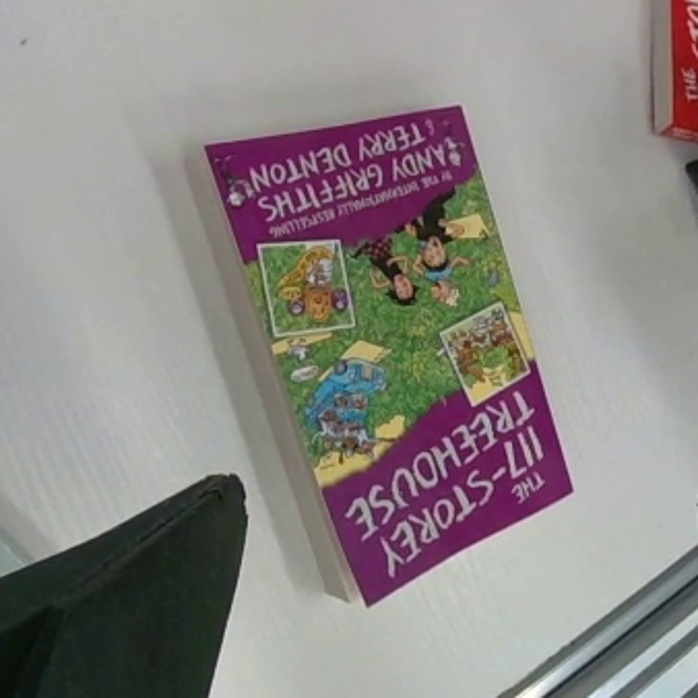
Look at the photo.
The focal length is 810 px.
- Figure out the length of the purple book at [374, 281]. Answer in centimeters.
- Around 19.4 centimeters.
